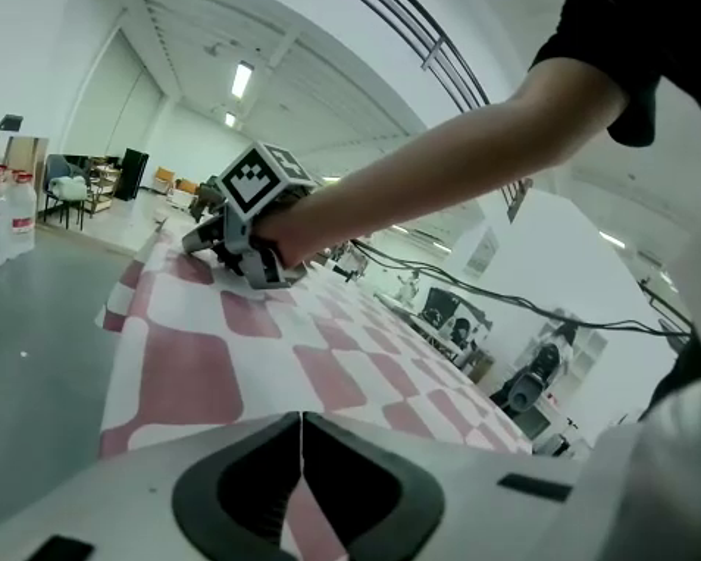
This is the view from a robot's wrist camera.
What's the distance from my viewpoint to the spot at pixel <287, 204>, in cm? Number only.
24.3

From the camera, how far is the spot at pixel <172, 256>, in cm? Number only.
21.9

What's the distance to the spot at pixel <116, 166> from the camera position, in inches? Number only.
108.3

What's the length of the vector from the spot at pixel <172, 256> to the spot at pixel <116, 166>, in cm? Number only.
558.5

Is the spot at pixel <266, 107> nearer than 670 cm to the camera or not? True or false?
true

